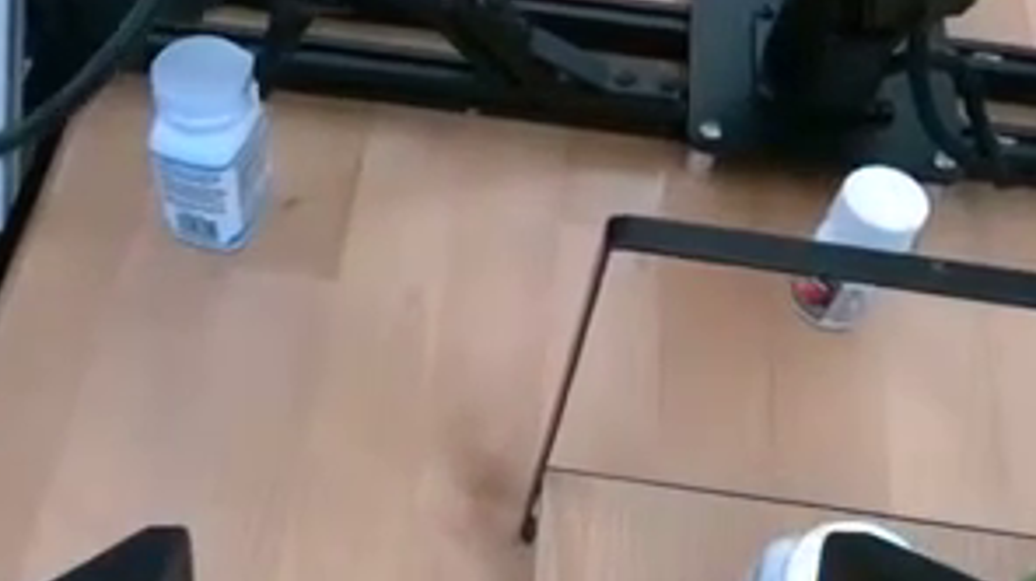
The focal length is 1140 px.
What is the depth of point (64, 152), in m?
0.54
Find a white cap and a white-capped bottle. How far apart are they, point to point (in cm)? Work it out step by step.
White cap: at (876, 218), depth ~ 44.1 cm
White-capped bottle: at (208, 117), depth ~ 45.0 cm
Difference in the image plane ~ 26.5 cm
Depth difference = 45.0 - 44.1 = 0.9 cm
Total distance = sqrt(difference in the image plane**2 + depth difference**2) = sqrt(26.5**2 + 0.9**2) = 26.5 cm
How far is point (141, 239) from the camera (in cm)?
51.0
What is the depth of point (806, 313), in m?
0.50
